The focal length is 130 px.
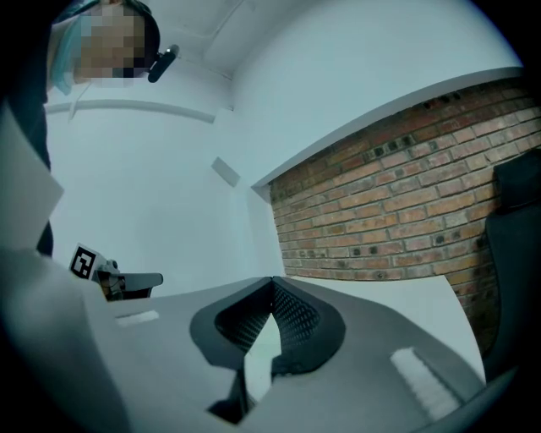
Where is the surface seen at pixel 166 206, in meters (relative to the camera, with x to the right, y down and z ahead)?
(-0.620, -0.049, 0.623)

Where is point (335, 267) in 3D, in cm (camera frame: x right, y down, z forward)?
(32.4, 27.4, 60.0)

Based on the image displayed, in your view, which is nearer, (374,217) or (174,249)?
(374,217)

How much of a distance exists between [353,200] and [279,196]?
0.481 m

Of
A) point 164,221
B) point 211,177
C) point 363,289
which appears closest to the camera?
point 363,289

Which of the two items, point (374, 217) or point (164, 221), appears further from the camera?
point (164, 221)

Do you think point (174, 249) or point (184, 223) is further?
point (184, 223)

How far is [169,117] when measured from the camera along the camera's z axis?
0.686 metres

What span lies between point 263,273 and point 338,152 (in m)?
0.822

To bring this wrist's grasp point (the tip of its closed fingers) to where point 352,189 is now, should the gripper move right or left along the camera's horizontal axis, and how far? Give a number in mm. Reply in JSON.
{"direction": "right", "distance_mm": 373}

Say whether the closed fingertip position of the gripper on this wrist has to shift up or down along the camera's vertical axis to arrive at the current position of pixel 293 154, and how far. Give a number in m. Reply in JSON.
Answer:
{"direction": "up", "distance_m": 0.346}

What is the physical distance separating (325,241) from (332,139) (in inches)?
19.57

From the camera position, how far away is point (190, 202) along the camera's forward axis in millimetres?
719

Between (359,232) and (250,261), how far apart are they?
0.637 meters

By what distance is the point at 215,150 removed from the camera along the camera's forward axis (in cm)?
84.1

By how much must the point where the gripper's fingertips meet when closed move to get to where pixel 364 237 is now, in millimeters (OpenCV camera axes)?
(417, 46, 388)

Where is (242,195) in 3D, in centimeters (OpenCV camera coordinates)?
(-21.1, -13.3, 85.9)

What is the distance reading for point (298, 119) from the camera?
0.523 meters

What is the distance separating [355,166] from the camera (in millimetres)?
507

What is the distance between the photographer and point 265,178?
30.78 inches

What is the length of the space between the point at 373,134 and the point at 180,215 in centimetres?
108.3

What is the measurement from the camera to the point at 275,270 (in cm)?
84.2

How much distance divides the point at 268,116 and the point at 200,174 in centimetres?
58.5

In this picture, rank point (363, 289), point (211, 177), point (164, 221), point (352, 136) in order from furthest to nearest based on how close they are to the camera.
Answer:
1. point (211, 177)
2. point (164, 221)
3. point (352, 136)
4. point (363, 289)

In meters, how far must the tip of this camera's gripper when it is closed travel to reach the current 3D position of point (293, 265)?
0.766

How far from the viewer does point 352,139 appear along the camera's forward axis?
495 mm

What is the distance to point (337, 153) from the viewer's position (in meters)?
0.560
